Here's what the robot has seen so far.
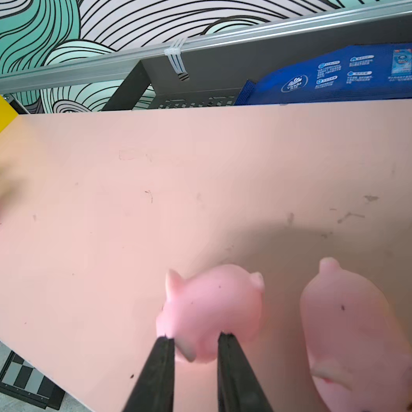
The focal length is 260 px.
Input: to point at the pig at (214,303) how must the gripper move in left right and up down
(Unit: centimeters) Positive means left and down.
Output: -0.8, -1.2
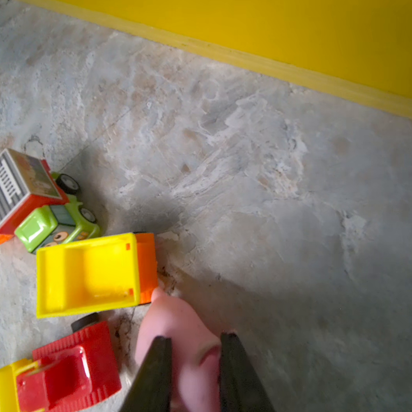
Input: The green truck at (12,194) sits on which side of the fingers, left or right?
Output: left
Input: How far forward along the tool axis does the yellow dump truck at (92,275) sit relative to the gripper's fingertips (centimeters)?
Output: 2.1
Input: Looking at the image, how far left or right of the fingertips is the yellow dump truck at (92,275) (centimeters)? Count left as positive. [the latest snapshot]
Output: 4.1
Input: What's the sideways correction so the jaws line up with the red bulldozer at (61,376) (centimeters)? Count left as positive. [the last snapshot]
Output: 5.1
